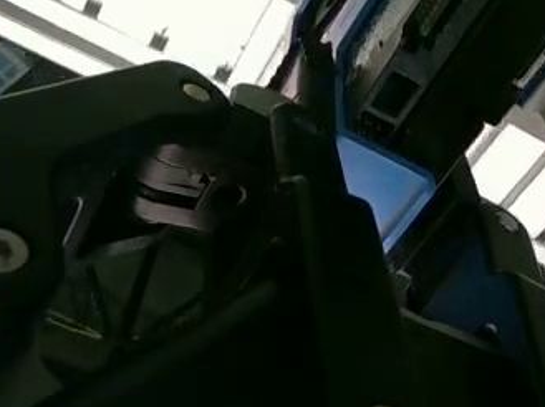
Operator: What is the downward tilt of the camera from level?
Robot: 54 deg
